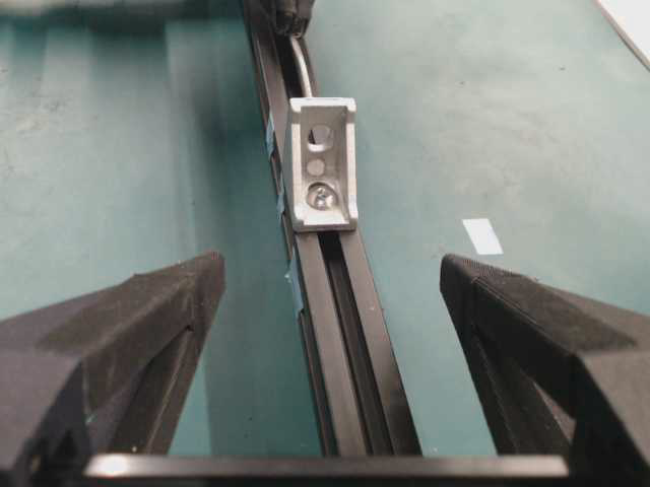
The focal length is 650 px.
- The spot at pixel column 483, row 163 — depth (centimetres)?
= 27.2
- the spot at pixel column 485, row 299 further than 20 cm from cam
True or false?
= false
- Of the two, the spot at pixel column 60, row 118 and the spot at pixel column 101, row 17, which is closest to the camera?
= spot at pixel column 60, row 118
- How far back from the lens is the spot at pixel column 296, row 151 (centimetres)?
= 18.7
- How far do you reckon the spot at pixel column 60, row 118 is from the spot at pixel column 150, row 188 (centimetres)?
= 5.5
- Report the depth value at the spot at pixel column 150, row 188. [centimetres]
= 24.2
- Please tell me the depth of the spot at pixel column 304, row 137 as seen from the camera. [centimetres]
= 19.0
